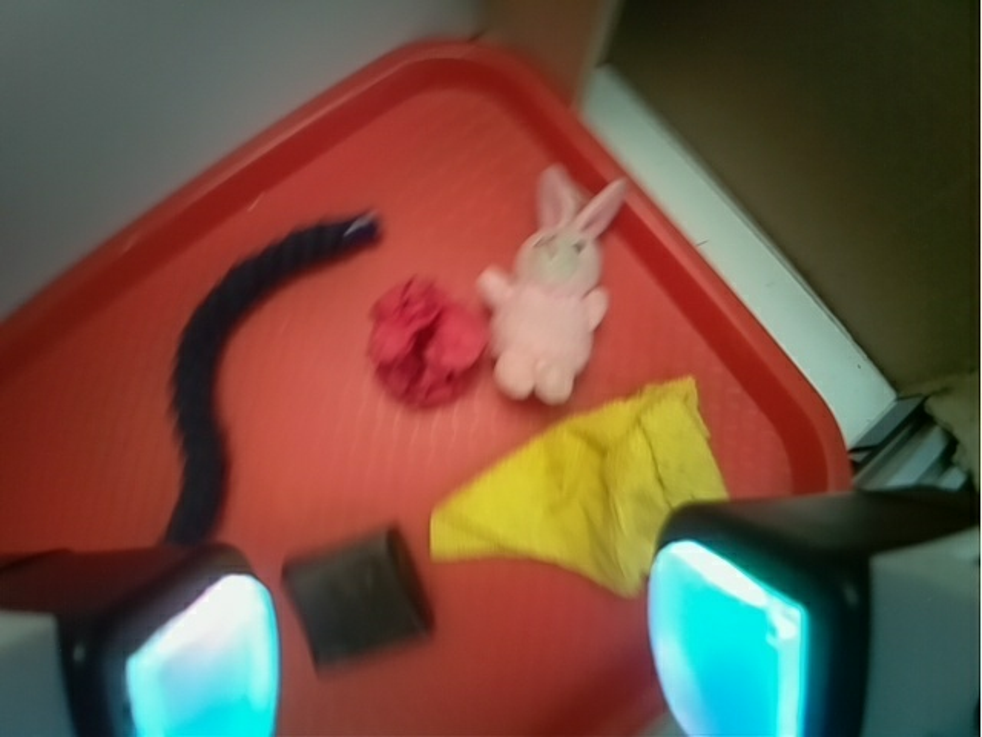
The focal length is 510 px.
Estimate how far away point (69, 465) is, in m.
0.213
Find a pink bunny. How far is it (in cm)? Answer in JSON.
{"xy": [548, 300], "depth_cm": 19.4}
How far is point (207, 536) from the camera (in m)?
0.204
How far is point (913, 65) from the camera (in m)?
0.137
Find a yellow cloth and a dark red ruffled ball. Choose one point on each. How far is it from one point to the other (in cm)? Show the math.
Yellow cloth: pixel (591, 484), depth ≈ 19.3 cm
Dark red ruffled ball: pixel (425, 340), depth ≈ 18.8 cm
Difference across the image ≈ 8.3 cm
Depth difference = 19.3 − 18.8 = 0.5 cm
Straight-line distance = √(difference across the image² + depth difference²) = √(8.3² + 0.5²) = 8.3 cm
